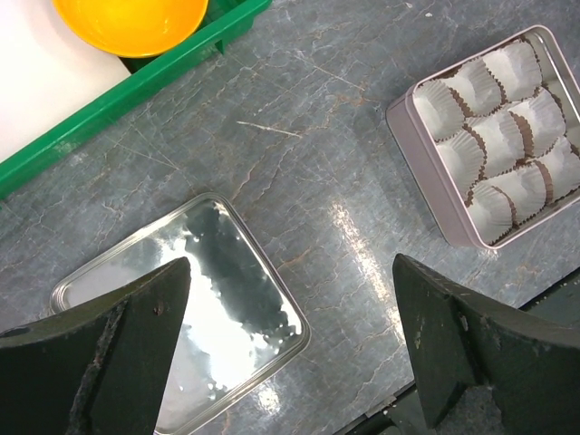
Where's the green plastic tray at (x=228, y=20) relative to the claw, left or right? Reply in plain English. Measured against the claw, the green plastic tray at (x=228, y=20) lies left.
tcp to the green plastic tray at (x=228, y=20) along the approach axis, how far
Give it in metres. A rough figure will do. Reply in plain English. The axial distance from the jaws to the green plastic tray at (x=228, y=20) is 0.24m.
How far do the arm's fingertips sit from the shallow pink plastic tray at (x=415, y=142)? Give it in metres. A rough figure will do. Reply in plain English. Distance from the fingertips to the shallow pink plastic tray at (x=415, y=142): 0.26m.
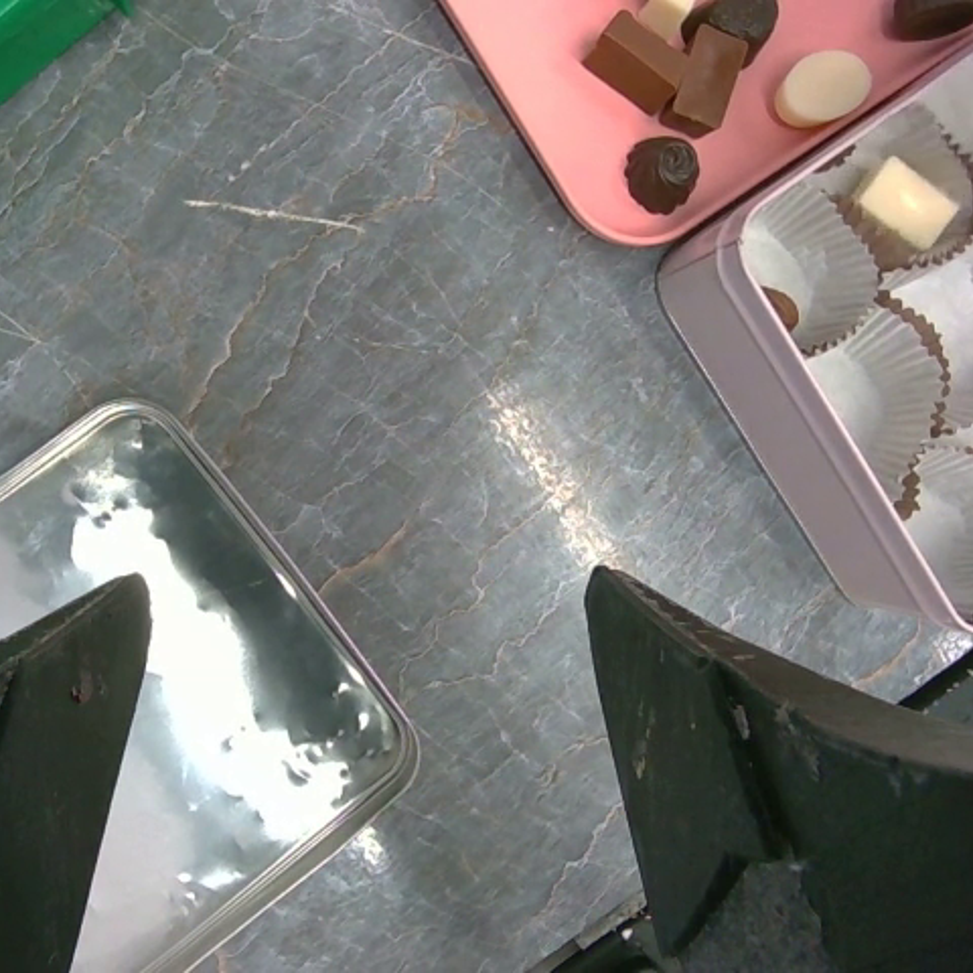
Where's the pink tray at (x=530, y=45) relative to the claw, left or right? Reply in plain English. Measured against the claw, the pink tray at (x=530, y=45) lies right.
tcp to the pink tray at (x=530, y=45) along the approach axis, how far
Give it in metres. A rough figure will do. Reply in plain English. The axial distance from the jaws to the pink tray at (x=530, y=45) is 0.25m.
